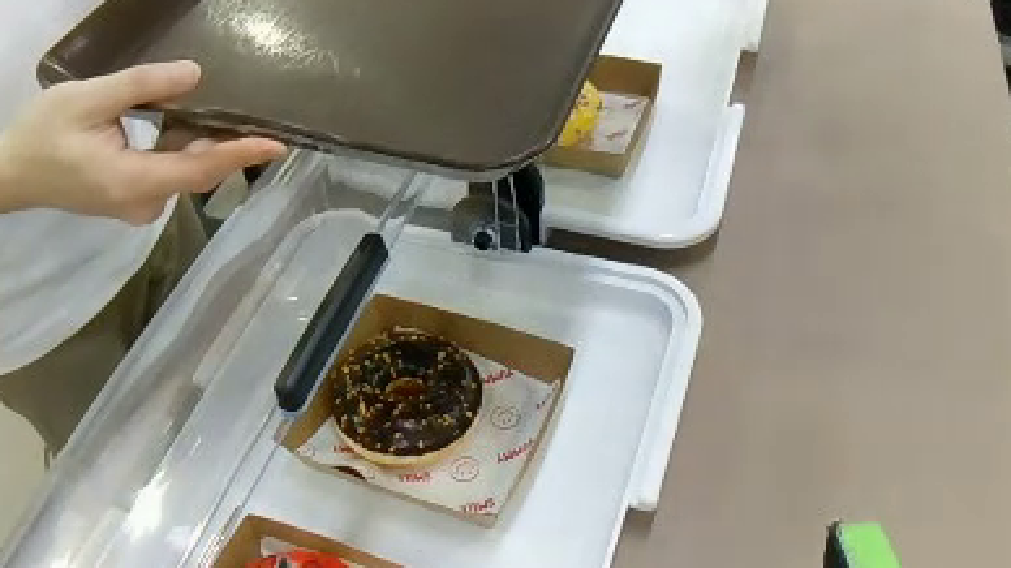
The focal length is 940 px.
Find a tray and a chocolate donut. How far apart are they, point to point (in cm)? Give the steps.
Tray: pixel (399, 1), depth ≈ 56.0 cm
Chocolate donut: pixel (407, 392), depth ≈ 56.4 cm
Offset in the image plane ≈ 23.9 cm
Depth offset = 56.4 - 56.0 = 0.4 cm
Straight-line distance = √(offset in the image plane² + depth offset²) = √(23.9² + 0.4²) = 23.9 cm
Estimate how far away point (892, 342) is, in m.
0.609
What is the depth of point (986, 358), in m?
0.596
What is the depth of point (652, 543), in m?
0.522
